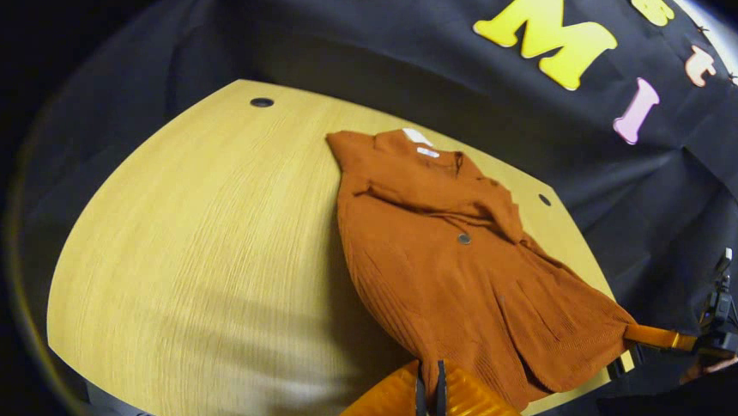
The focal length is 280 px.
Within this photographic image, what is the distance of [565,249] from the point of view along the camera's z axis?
51.7 cm

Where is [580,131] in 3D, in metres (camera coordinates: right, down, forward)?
(0.577, -0.289, 0.594)

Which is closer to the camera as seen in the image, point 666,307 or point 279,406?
point 279,406

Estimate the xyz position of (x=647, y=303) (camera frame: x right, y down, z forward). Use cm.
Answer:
(102.1, 36.2, 56.1)

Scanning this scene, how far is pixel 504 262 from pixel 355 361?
0.27m

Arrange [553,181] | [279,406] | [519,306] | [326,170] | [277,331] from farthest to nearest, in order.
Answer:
[553,181], [326,170], [519,306], [277,331], [279,406]

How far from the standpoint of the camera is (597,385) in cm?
23.4

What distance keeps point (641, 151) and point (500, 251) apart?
31.27 inches

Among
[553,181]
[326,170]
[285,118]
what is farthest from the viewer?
[553,181]

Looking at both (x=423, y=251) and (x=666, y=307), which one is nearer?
(x=423, y=251)

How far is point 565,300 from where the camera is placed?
0.990 feet

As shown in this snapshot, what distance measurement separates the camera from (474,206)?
0.42 metres

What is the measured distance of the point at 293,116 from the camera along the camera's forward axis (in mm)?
528

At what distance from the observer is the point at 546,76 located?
1.655ft

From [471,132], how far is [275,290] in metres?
0.64

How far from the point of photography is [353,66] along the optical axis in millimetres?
565

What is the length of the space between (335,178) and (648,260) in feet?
3.64

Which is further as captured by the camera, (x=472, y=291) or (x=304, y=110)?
(x=304, y=110)

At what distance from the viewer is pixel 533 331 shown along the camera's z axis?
0.824ft

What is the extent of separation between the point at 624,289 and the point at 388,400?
1166 mm

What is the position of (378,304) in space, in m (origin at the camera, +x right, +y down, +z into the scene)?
(0.005, 0.079, 0.188)

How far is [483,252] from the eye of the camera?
35.9 centimetres
